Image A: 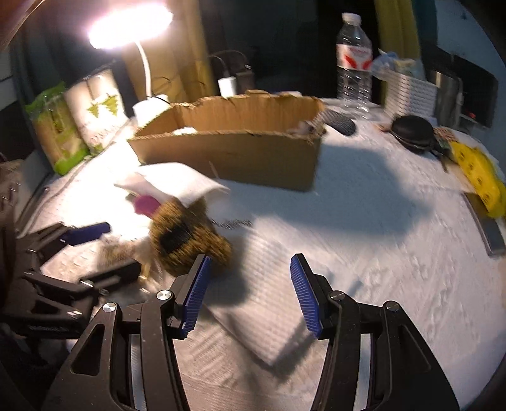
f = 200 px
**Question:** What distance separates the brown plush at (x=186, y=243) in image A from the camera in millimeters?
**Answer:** About 131 mm.

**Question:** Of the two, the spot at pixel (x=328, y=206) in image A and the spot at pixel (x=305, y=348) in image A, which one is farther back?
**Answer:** My answer is the spot at pixel (x=328, y=206) in image A.

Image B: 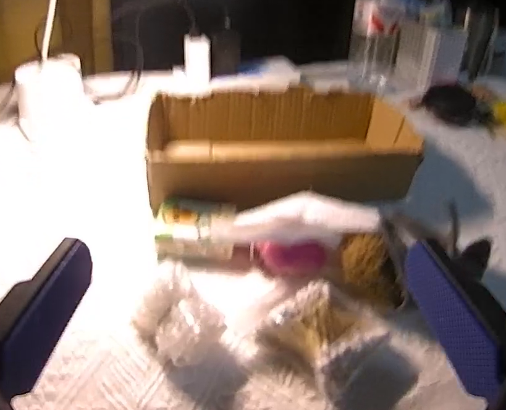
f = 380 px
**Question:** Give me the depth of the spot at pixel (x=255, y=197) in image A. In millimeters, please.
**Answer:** Roughly 204 mm.

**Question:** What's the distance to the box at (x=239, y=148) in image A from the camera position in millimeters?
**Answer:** Maybe 179 mm.

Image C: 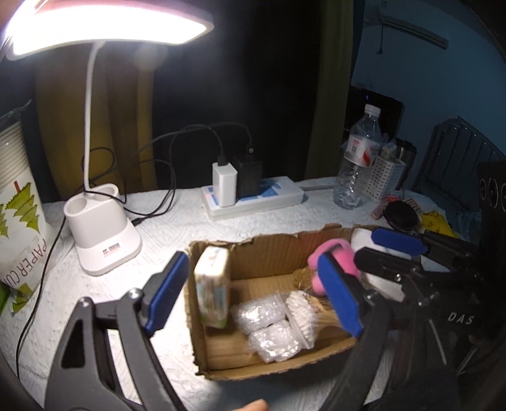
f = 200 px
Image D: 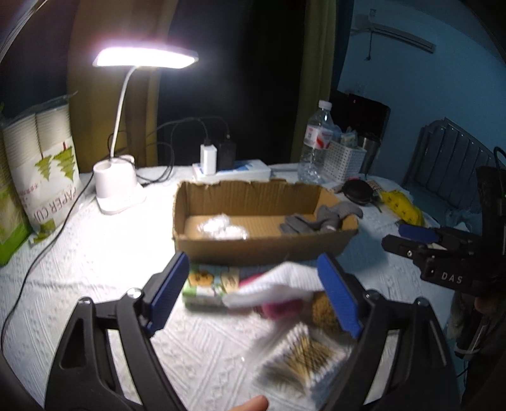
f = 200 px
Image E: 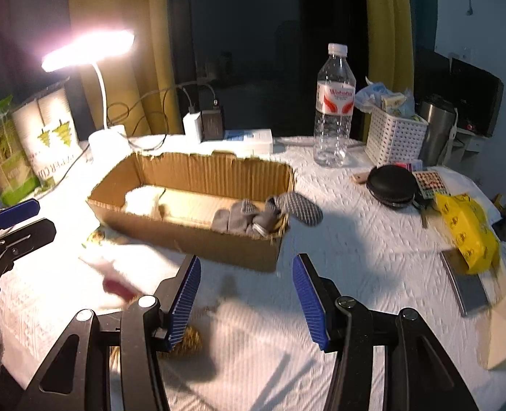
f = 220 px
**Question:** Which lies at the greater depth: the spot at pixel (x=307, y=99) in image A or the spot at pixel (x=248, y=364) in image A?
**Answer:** The spot at pixel (x=307, y=99) in image A is further.

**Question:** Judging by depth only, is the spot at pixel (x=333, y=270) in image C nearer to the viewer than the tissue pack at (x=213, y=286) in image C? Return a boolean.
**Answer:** True

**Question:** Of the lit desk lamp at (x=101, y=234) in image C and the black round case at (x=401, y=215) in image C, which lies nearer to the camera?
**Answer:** Should be the lit desk lamp.

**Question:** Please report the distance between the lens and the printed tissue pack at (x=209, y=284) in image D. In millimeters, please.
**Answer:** 197 mm or so.

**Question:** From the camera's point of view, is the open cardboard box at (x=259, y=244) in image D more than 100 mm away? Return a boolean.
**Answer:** True

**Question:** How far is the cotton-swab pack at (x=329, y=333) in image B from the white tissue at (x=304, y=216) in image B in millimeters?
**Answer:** Looks like 89 mm.

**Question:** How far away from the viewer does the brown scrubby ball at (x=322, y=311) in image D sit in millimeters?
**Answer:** The depth is 169 mm.

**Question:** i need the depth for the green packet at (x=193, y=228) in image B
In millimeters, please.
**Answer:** 298 mm, roughly.

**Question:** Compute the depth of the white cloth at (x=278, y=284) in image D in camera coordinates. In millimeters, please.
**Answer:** The camera is 176 mm from the white cloth at (x=278, y=284) in image D.

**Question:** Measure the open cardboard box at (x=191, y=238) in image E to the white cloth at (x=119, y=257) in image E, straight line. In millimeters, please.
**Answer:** Roughly 77 mm in a straight line.

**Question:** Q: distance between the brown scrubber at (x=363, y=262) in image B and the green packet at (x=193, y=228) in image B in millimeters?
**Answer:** I'd say 132 mm.

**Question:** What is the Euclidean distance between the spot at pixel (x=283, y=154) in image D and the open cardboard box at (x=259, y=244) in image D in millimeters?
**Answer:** Just about 1034 mm.

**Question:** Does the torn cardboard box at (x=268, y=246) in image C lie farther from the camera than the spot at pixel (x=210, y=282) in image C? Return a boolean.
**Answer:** True

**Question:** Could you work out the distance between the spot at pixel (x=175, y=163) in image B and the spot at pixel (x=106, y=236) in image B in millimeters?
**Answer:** Best guess: 91 mm.

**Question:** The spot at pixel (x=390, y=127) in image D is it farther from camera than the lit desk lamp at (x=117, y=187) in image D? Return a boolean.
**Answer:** True

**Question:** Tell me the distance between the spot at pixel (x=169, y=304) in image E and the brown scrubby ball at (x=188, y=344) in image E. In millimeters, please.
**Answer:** I get 117 mm.

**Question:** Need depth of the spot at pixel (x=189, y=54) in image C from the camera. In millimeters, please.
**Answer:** Maybe 469 mm.

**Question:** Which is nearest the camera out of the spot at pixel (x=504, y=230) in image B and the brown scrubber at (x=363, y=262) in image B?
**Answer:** Pretty sure it's the brown scrubber at (x=363, y=262) in image B.

